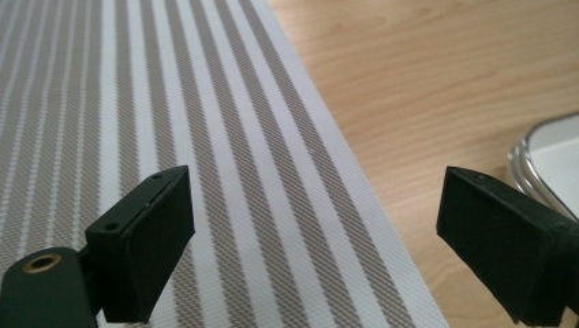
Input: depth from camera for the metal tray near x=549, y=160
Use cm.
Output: About 18.0 cm.
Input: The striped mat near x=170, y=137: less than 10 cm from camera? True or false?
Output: False.
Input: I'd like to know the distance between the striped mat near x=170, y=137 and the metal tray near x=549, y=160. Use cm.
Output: About 23.7 cm.
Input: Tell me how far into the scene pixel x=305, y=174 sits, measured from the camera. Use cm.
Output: About 17.8 cm.
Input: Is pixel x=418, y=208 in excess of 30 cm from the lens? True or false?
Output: False.
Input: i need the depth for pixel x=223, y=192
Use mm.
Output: About 171 mm.
